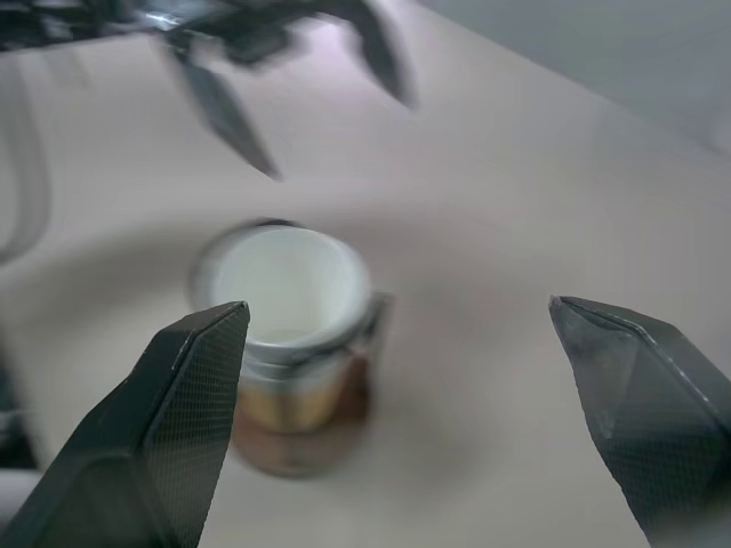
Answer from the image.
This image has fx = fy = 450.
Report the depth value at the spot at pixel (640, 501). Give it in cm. 7.1
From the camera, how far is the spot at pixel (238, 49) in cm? 19.9
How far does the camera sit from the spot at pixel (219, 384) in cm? 8.3
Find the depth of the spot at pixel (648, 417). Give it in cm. 6.9
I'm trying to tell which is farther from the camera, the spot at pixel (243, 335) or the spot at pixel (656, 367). spot at pixel (243, 335)
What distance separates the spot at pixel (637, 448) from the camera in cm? 7.2
